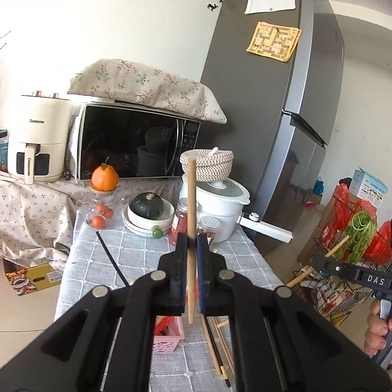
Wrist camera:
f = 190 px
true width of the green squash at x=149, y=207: 9.9 cm.
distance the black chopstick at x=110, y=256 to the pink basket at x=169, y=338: 29.3 cm.
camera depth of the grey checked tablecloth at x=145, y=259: 47.8 cm.
